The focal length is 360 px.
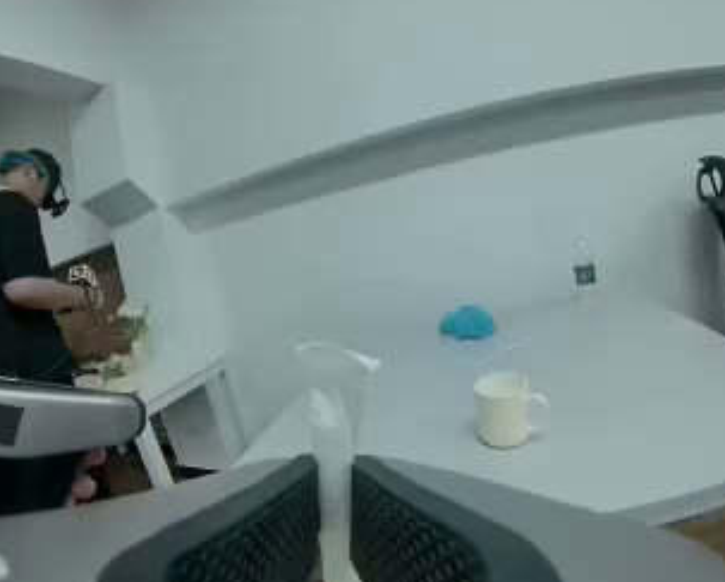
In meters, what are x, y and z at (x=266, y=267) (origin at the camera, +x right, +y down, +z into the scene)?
(-0.439, -0.110, 1.623)

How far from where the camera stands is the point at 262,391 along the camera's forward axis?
5.705 feet

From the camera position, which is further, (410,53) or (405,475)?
(410,53)

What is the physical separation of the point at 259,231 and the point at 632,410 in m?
1.503

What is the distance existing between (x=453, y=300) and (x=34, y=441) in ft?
4.668

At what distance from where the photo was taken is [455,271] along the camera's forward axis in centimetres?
143.5

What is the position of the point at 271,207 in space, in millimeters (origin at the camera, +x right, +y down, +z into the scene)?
(-407, -378, 1571)

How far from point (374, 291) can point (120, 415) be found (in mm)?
1376

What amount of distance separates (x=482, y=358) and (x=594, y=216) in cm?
85.4

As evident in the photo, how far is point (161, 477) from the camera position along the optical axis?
1.051 metres

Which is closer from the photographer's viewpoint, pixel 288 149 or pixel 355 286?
pixel 288 149

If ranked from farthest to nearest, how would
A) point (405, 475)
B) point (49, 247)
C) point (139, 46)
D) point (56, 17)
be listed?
point (49, 247)
point (139, 46)
point (56, 17)
point (405, 475)

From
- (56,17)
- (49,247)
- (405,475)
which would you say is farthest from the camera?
(49,247)

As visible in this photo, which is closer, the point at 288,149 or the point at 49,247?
the point at 288,149

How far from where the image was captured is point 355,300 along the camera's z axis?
155.0 centimetres

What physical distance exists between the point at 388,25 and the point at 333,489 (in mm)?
1539

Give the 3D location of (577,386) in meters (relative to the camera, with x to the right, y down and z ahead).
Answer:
(0.405, 0.180, 0.621)

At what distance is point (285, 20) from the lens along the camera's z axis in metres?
1.275

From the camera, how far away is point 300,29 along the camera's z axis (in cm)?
127.1

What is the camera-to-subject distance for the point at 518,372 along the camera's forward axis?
750 millimetres

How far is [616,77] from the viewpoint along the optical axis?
104.8 cm

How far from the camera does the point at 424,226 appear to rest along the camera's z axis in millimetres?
1436

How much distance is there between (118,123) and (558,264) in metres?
1.983
